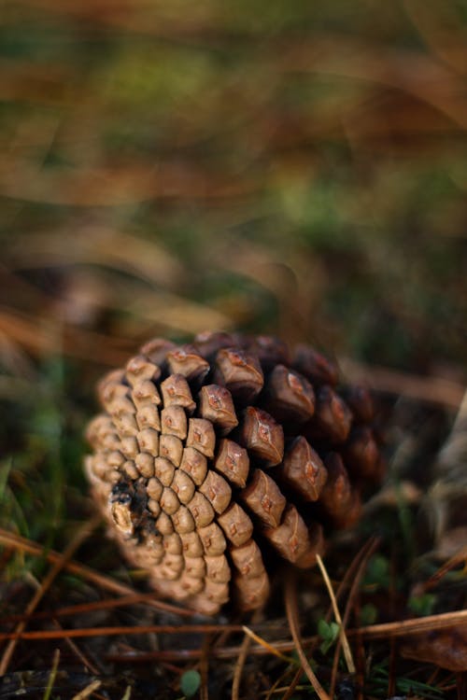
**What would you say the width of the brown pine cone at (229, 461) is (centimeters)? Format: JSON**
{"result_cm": 6.8}

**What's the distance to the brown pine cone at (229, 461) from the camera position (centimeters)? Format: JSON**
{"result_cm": 21.4}

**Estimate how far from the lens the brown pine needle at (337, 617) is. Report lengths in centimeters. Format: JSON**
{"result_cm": 22.5}

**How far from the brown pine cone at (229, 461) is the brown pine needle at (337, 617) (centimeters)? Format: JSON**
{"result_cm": 4.8}

